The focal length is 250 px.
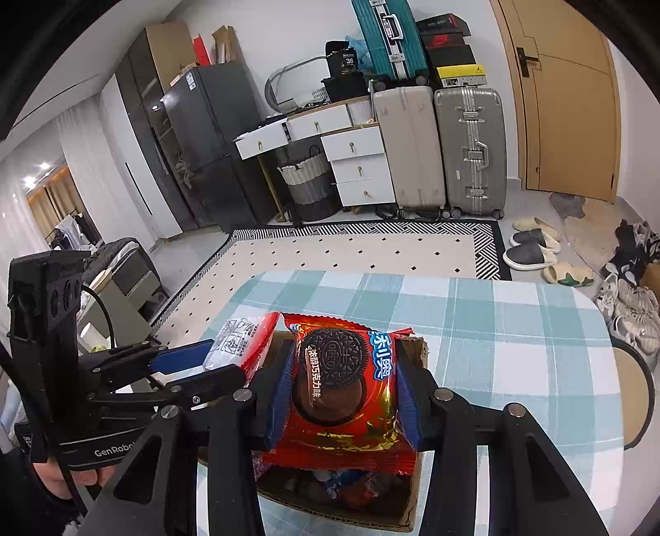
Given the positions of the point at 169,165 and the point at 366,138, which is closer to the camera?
the point at 366,138

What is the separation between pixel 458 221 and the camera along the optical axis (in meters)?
1.280

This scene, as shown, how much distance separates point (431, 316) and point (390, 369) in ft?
0.863

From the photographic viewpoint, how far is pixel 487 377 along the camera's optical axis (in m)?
0.246

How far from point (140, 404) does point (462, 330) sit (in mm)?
339

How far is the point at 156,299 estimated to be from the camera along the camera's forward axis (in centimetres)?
155.7

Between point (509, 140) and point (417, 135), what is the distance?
793mm

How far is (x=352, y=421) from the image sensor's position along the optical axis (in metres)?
0.090

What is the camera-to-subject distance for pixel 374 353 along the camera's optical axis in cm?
9.8

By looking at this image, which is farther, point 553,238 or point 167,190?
point 167,190

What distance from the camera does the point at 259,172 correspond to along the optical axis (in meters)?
1.761

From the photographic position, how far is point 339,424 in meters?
0.090

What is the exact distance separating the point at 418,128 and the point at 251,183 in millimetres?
1286

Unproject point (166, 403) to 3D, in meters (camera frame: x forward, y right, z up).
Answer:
(0.095, -0.089, -0.059)

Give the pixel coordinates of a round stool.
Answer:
(635,392)

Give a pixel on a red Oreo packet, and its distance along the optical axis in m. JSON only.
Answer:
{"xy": [342, 396], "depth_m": 0.091}

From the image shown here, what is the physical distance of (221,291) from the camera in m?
1.416

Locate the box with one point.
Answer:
(413,507)

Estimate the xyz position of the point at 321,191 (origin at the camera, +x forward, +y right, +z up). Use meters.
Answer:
(1.622, -0.141, 0.641)

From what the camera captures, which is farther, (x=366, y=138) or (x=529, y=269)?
(x=366, y=138)
